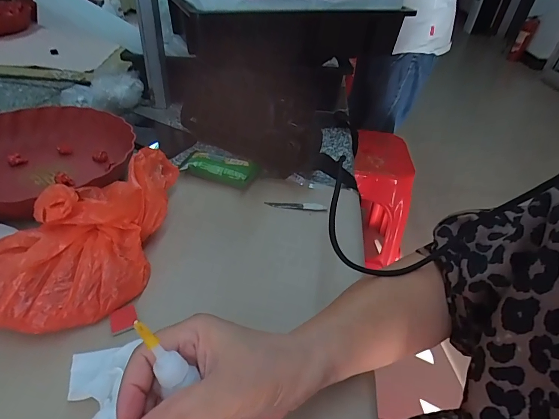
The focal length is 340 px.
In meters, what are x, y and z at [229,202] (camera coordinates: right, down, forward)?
(-0.066, -0.010, 0.448)

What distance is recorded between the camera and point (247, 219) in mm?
436

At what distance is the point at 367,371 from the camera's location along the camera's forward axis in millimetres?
274

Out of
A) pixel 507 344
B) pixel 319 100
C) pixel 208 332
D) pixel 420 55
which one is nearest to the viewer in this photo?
pixel 208 332

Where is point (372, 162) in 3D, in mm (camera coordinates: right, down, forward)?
(291, -147, 1082)

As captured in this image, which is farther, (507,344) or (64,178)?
(64,178)

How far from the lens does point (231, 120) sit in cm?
57.0

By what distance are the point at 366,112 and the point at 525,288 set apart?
3.732 ft

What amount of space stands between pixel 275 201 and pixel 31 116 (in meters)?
0.407

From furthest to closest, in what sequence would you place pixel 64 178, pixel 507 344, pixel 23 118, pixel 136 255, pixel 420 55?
1. pixel 420 55
2. pixel 23 118
3. pixel 64 178
4. pixel 136 255
5. pixel 507 344

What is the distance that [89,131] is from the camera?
53.6 centimetres

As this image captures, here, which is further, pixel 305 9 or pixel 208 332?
pixel 305 9

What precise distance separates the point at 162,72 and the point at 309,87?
12.16 inches

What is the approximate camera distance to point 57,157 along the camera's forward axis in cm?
50.8

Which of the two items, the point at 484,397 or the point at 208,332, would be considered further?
the point at 484,397

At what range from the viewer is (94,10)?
639 mm

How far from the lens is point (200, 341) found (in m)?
0.202

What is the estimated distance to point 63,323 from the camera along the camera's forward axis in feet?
0.923

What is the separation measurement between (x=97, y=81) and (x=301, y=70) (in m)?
0.396

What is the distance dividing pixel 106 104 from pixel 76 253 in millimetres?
422

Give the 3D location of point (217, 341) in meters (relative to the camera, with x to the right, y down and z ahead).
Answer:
(-0.038, 0.080, 0.203)

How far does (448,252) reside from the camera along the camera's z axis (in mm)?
306

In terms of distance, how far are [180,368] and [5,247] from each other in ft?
0.755
